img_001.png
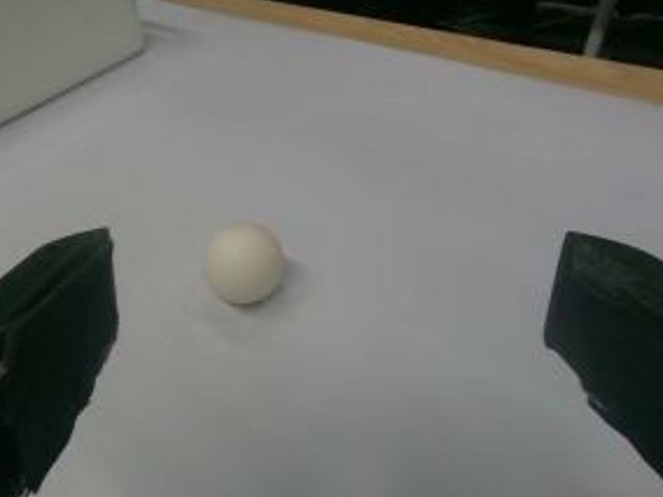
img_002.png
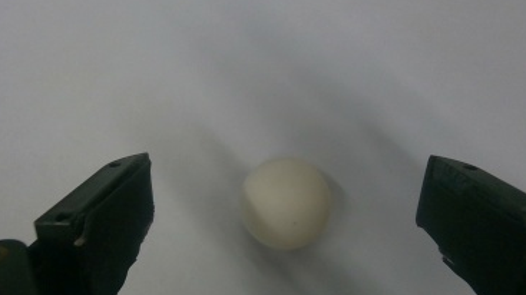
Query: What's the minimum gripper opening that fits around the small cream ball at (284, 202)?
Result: 1.5 inches
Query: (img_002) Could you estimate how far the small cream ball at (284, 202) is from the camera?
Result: 4.8 inches
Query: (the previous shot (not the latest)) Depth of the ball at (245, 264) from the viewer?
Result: 9.1 inches
